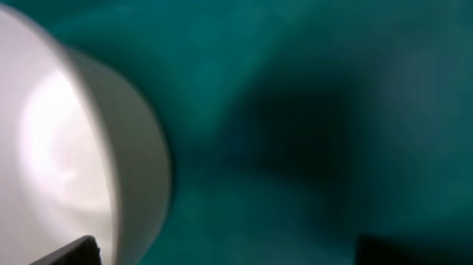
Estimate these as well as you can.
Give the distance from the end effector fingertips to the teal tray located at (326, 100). ~6.4 centimeters
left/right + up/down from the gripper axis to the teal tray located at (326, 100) 3.5 centimeters to the right; 4.7 centimeters up
